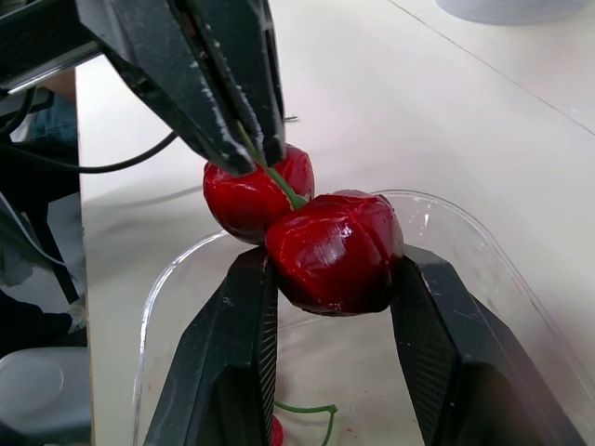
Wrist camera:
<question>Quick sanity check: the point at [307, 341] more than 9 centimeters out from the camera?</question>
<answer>Yes</answer>
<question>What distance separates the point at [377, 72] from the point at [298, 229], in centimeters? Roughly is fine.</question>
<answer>About 33 centimeters</answer>
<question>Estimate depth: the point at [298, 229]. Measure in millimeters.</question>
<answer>About 77 millimeters</answer>
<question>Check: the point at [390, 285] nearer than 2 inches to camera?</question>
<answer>No</answer>
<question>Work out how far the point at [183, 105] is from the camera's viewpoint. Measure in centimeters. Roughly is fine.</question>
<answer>About 7 centimeters</answer>
